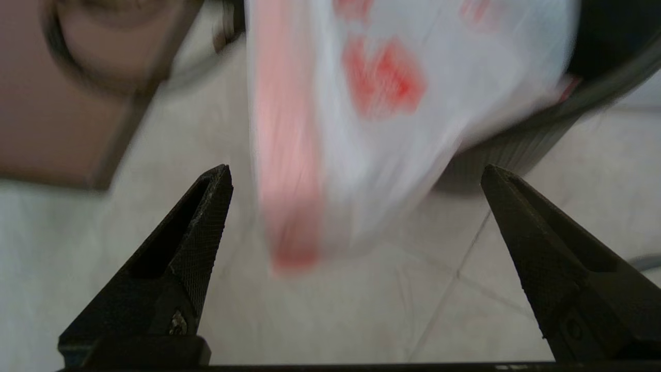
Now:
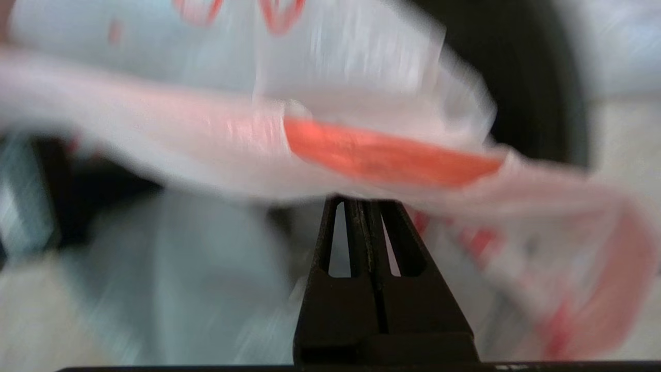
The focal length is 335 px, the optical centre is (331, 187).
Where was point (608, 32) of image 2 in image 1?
out of view
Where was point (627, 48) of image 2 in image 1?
out of view
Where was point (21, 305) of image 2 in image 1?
[122, 221]
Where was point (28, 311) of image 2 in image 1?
[127, 227]
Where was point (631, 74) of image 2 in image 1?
out of view
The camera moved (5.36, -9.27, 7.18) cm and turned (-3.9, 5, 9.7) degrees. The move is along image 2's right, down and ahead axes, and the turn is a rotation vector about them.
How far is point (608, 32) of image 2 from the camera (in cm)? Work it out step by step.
In image 1: out of view, so can't triangulate
Depth by eye ≈ 29.7 cm
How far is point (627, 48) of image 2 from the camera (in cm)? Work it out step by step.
In image 1: out of view, so can't triangulate
Depth by eye ≈ 29.8 cm
